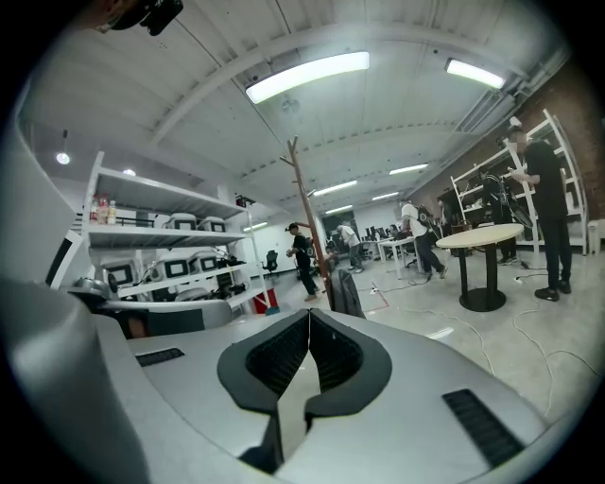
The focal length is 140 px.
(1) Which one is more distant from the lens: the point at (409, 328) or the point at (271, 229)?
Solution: The point at (271, 229).
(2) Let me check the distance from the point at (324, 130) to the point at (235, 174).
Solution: 6.4 feet.
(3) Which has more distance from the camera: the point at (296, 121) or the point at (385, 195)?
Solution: The point at (385, 195).
